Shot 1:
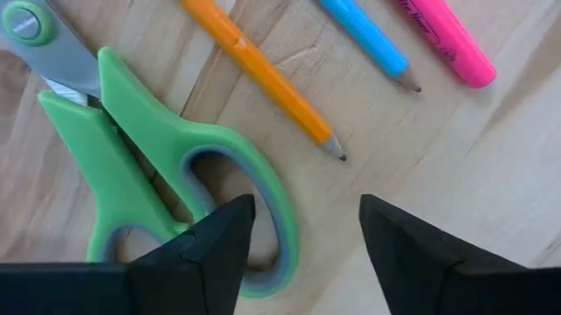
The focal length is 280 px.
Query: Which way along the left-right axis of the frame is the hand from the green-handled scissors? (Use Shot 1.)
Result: right
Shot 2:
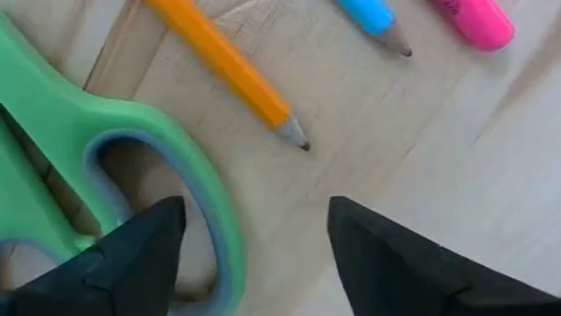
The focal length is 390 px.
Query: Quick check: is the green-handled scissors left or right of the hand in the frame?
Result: left
